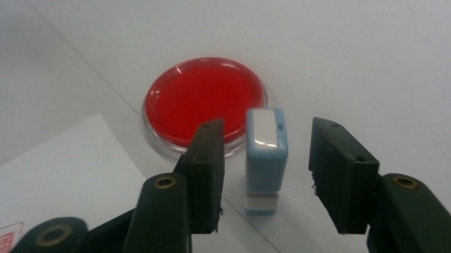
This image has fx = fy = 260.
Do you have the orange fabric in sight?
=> no
